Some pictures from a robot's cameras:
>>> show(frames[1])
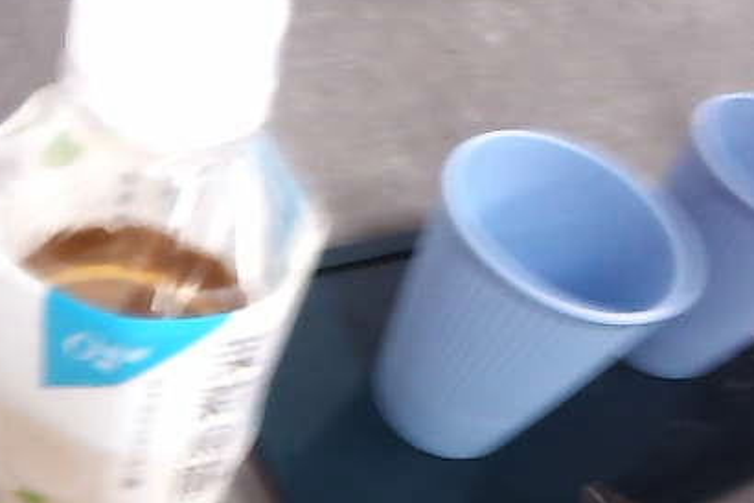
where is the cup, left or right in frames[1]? Right.
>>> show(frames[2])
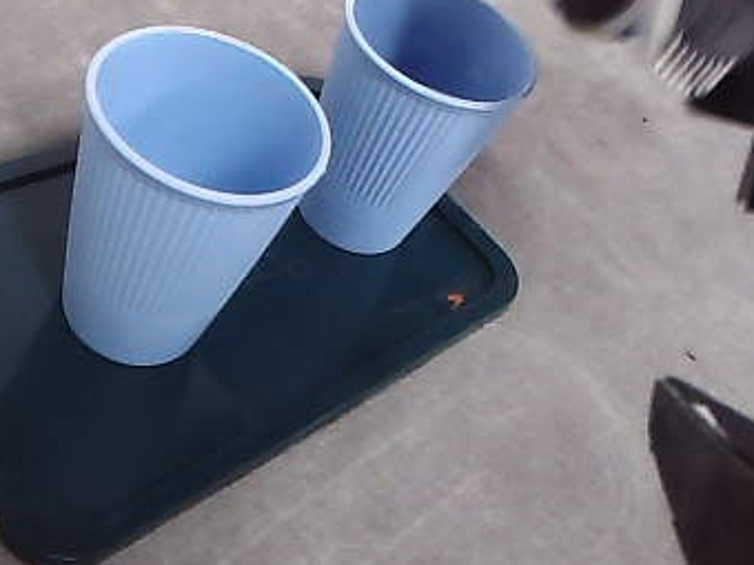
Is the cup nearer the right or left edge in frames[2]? Left.
